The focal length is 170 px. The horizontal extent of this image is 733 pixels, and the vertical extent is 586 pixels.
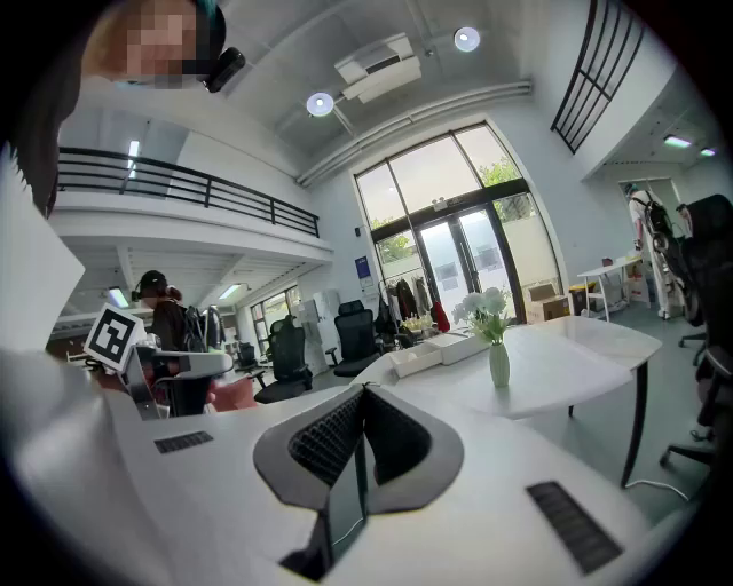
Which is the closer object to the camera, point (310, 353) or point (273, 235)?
point (273, 235)

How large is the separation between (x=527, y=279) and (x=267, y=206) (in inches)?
206.32

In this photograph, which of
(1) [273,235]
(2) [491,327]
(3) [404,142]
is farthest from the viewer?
(3) [404,142]

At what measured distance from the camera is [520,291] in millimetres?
2659

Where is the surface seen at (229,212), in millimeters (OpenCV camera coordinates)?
(-2297, -1422, 2273)

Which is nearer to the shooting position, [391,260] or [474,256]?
[474,256]

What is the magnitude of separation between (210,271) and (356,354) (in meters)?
3.408

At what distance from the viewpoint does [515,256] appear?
266.5 centimetres

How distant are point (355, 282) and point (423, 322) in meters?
1.667

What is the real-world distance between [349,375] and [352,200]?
12.073ft

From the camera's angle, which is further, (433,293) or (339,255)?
(339,255)

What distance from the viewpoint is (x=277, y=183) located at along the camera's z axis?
130.31 inches

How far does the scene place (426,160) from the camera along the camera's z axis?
3255 millimetres

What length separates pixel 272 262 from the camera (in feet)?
12.031

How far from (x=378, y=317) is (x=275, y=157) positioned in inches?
174.55

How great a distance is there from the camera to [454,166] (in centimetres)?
301.0

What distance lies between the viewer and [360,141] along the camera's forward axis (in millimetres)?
3179

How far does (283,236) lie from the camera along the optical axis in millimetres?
2851

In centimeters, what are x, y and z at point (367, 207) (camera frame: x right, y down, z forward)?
(0.0, -219.1, 395.3)

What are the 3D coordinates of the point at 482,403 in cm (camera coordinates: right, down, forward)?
(28.1, 25.9, 33.6)

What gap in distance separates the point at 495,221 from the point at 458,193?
93.6cm

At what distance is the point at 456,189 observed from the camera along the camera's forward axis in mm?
3048

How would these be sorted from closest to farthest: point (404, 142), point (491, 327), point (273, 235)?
point (491, 327) → point (273, 235) → point (404, 142)
